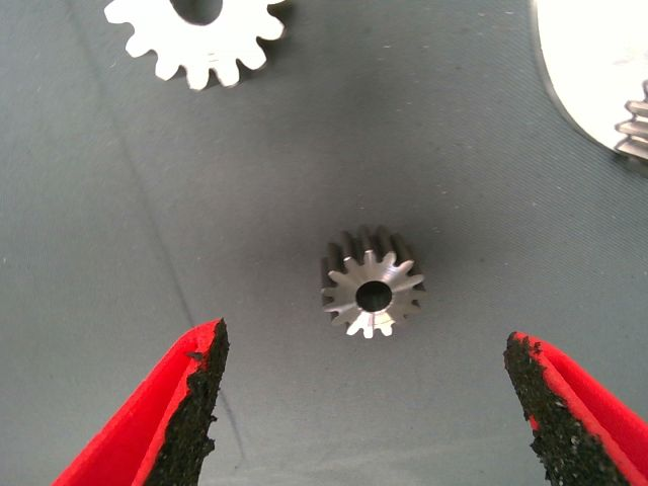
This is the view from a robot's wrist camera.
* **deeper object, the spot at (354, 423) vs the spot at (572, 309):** The spot at (354, 423).
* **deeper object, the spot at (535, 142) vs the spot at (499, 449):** The spot at (499, 449).
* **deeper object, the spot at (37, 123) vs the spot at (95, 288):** The spot at (95, 288).
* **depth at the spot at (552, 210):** 18 centimeters.
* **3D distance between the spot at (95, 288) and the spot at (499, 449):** 25 centimeters.
